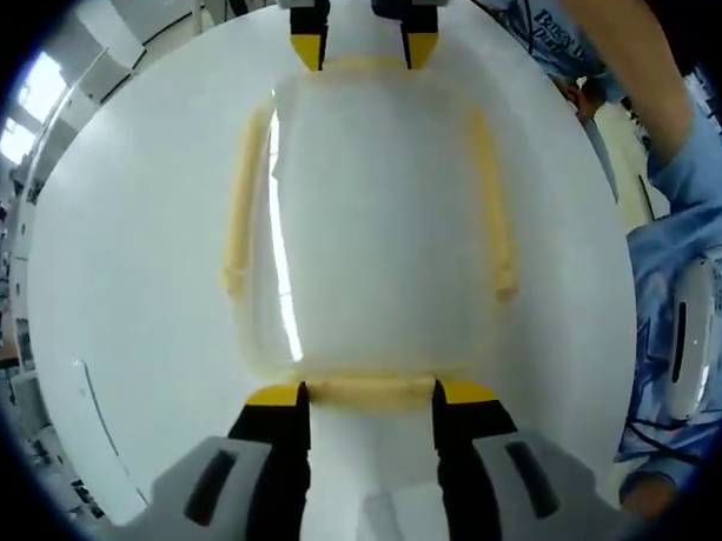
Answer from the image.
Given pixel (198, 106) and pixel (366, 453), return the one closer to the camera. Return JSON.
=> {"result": "pixel (366, 453)"}
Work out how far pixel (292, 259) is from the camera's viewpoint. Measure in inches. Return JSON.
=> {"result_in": 5.2}
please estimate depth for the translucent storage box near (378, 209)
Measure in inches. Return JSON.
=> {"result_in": 5.3}
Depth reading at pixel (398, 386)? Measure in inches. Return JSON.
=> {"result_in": 4.7}
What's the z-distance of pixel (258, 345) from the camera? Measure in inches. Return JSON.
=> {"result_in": 5.0}
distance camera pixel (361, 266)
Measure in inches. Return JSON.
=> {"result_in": 5.1}
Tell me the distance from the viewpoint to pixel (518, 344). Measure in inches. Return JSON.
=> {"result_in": 4.8}
